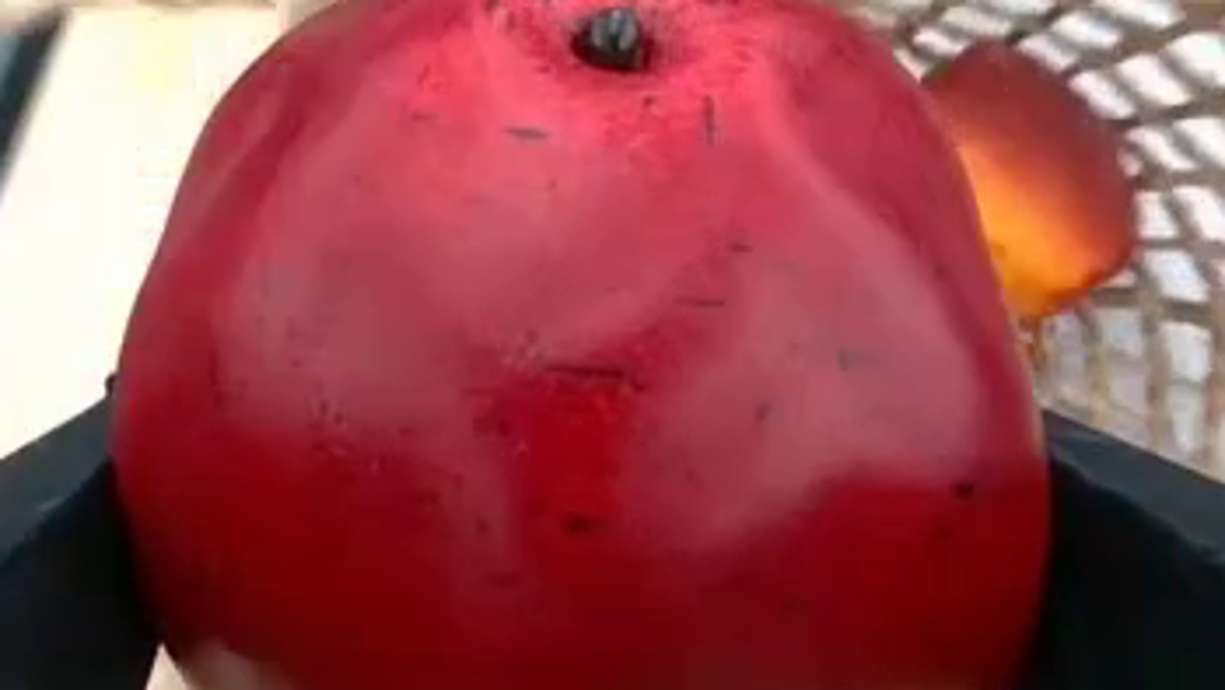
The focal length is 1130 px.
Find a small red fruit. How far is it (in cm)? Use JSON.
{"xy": [579, 446], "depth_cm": 6.8}
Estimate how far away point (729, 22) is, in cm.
7.9
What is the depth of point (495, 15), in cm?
7.9
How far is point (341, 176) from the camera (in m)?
0.074
